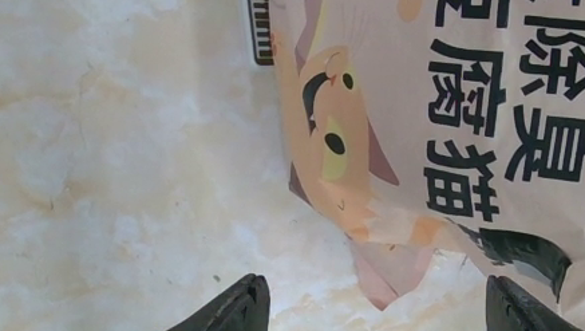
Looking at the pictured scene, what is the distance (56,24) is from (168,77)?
0.061 m

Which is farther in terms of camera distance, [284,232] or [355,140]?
[284,232]

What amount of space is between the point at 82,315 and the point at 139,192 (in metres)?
0.077

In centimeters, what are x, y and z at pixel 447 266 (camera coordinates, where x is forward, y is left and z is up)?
(36.1, -10.1, -6.5)

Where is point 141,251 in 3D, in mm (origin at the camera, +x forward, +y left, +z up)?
(342, 85, -50)

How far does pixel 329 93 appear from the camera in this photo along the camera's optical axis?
0.756 feet

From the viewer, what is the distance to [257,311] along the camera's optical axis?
0.469ft

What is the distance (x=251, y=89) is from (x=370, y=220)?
5.14 inches

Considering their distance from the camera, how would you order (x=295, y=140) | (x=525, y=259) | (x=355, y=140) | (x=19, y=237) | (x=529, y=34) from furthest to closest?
(x=19, y=237) > (x=295, y=140) > (x=355, y=140) > (x=525, y=259) > (x=529, y=34)

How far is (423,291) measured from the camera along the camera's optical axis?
0.361 m

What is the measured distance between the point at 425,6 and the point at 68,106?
0.224 metres

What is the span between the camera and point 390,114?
198 millimetres

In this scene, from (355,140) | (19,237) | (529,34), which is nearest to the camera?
(529,34)

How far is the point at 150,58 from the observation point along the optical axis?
0.340m

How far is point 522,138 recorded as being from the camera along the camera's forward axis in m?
0.164

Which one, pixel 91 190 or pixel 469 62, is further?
pixel 91 190

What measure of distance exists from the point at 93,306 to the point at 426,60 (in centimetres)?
24.8

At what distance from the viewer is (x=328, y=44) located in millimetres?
232

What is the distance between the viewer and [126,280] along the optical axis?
13.46 inches

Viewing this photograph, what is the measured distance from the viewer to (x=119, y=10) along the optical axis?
1.107ft

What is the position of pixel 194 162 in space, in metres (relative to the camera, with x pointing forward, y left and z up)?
(0.344, 0.054, 0.001)

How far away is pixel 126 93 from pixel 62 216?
76 mm

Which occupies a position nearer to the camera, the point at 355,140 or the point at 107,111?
the point at 355,140
